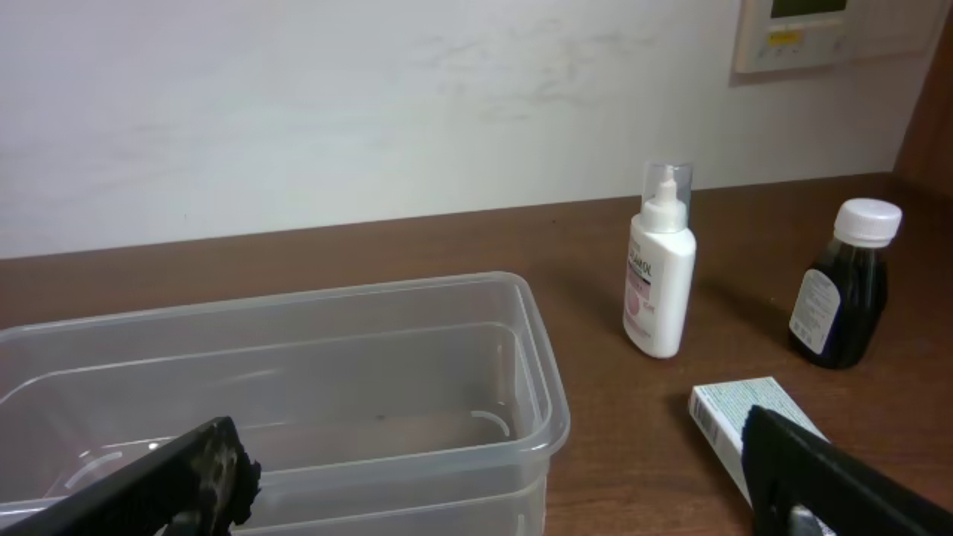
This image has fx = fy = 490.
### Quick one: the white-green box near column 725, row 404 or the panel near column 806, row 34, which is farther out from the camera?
the panel

